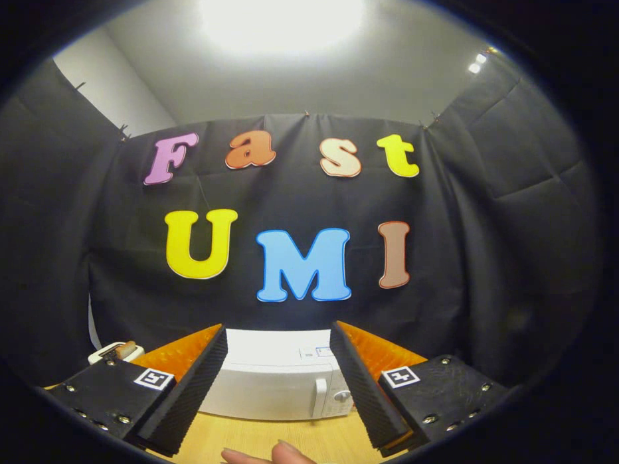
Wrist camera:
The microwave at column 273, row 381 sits 0.326m from the camera.
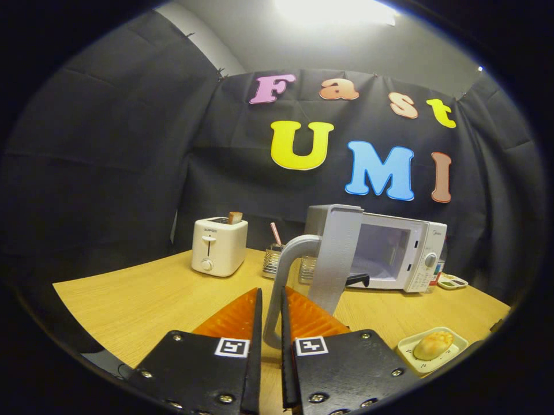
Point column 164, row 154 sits 0.722m from the camera.
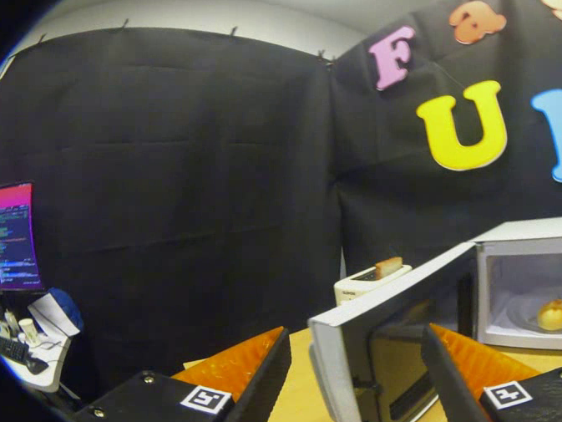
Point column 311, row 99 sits 1.115m from the camera.
